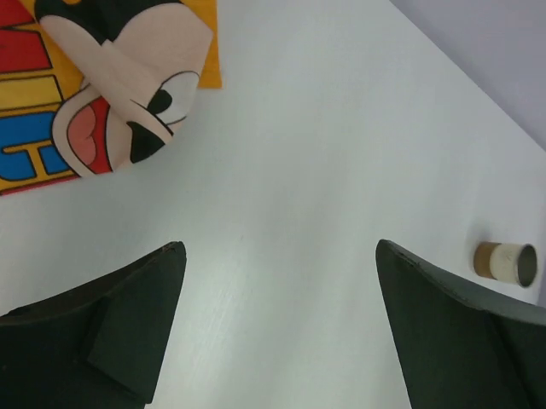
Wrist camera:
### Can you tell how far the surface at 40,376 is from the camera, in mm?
approximately 63 millimetres

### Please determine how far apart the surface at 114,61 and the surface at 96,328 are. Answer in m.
approximately 0.295 metres

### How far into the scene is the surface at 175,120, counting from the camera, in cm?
approximately 32.8 centimetres

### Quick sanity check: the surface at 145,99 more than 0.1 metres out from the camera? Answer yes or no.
yes

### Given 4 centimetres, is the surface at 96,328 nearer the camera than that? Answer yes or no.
no

